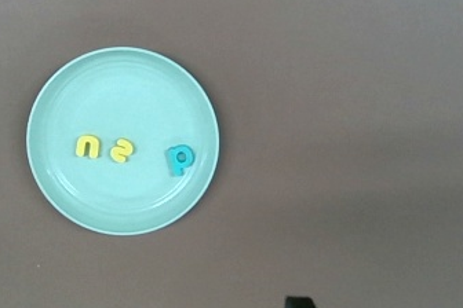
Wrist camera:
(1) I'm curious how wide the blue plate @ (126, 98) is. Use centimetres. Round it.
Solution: 20
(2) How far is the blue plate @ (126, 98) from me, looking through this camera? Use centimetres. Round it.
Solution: 56
